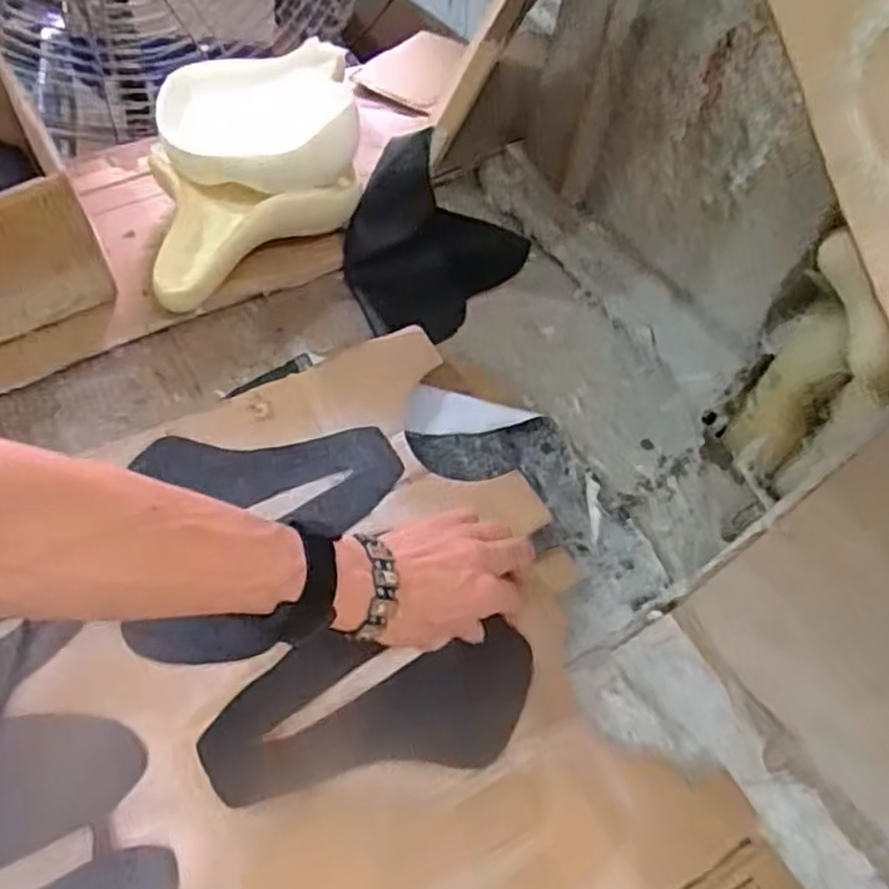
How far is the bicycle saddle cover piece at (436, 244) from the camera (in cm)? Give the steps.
Edges: (390, 140), (511, 279)
Actual span ≈ 18.1 cm
Span in pixels = sqrt((511 - 390)^2 + (279 - 140)^2) = 184 px
Focal length ≈ 730 px
Distance = focal length * actual span / span in pixels = 730 * 18.1 / 184 = 71.8 cm
